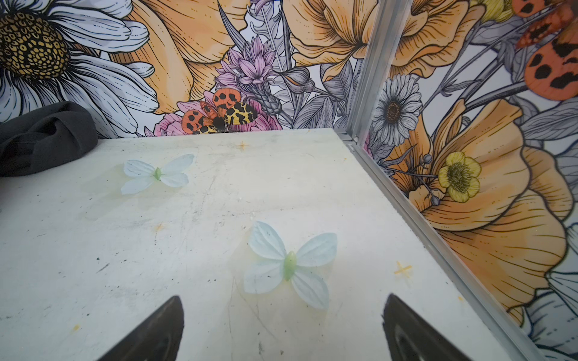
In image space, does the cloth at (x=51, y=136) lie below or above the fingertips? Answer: above
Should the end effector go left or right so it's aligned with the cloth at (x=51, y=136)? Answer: left
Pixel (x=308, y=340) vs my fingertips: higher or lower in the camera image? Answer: lower
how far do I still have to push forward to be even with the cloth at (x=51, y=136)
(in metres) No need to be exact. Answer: 0.24
